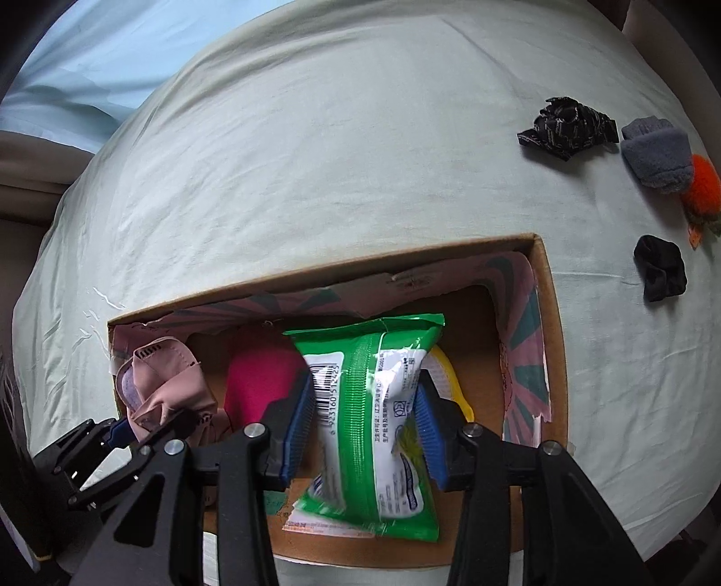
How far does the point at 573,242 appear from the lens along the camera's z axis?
0.17 m

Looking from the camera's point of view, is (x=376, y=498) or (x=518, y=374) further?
(x=518, y=374)

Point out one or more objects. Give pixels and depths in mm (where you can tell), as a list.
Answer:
- pink cloth (167, 388): 130 mm
- green wipes pack (365, 428): 94 mm
- grey sock (658, 153)
- black scrunchie (660, 271)
- orange plush (703, 189)
- open cardboard box (316, 271): 118 mm

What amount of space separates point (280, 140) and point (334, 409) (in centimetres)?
26.1

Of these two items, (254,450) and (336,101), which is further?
(336,101)

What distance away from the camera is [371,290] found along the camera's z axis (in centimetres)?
13.5

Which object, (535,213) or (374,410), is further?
(535,213)

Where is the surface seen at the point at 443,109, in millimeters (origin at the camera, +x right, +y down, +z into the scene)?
(76, -181, 197)

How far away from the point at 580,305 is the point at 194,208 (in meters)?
0.39

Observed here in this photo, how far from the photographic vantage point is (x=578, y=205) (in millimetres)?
165

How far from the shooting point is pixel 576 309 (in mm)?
165

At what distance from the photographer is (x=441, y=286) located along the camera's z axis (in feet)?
0.51

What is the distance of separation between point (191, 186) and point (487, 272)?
0.33 m

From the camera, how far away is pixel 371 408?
0.10 m

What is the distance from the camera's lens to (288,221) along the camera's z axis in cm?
22.8

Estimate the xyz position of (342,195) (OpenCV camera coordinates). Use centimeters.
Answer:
(-1.4, -9.3, 21.7)

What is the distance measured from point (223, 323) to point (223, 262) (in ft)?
0.26

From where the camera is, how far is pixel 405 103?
0.677 ft
